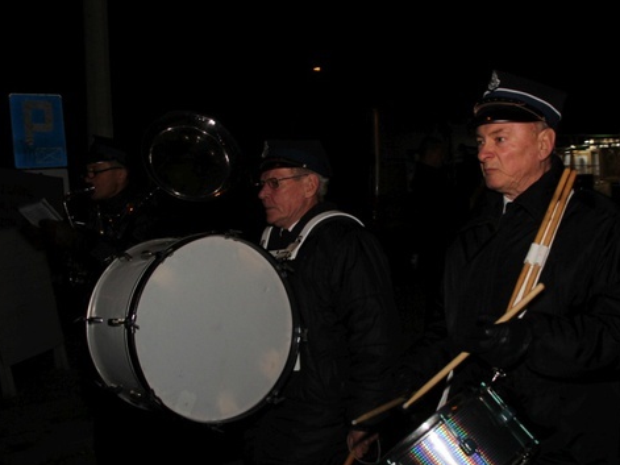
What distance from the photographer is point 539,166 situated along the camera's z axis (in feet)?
7.86

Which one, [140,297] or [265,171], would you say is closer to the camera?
[140,297]

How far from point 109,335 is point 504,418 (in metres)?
1.44

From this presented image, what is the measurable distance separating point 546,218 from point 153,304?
133 cm

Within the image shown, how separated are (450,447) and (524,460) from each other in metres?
0.20

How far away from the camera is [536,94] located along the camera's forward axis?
2382 millimetres

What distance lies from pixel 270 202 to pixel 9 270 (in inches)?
168

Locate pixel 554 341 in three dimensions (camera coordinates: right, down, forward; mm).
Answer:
(647, 288, 2041)

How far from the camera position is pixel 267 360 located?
2.77 m

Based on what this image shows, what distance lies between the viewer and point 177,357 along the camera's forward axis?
8.81 feet

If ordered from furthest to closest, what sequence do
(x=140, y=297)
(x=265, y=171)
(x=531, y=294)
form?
(x=265, y=171) → (x=140, y=297) → (x=531, y=294)

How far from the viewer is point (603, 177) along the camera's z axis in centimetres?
1761

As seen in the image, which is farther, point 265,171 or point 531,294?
point 265,171

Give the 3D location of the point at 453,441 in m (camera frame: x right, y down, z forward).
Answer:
(0.38, 0.56, 2.07)

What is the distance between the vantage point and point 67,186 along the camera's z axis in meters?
8.67

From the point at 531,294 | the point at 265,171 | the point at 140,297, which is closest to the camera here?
the point at 531,294

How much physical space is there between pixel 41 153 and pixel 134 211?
4.28 m

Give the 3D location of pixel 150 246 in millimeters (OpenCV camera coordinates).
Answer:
(-597, 55, 2960)

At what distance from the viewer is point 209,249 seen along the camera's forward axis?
9.08ft

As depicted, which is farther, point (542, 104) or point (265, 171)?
point (265, 171)

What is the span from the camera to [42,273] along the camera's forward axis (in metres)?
7.16

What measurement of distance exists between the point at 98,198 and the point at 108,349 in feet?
4.78

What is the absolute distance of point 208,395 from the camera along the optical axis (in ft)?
8.85
